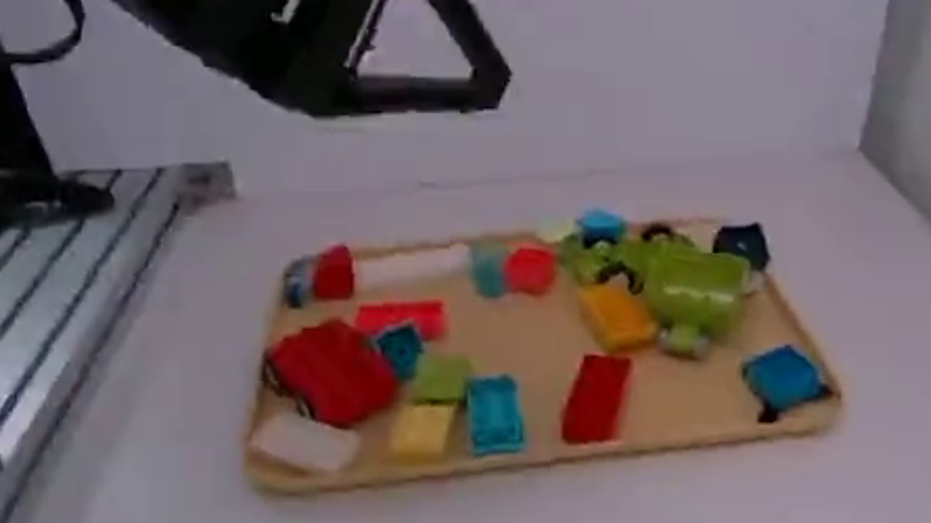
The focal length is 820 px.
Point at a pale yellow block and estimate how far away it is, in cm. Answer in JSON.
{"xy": [421, 425], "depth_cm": 49.7}
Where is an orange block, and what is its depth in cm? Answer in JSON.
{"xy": [622, 325], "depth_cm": 57.2}
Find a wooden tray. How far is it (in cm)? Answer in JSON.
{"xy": [683, 404], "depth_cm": 53.2}
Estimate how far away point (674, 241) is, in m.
0.648
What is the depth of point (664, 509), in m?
0.467
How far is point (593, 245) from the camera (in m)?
0.657
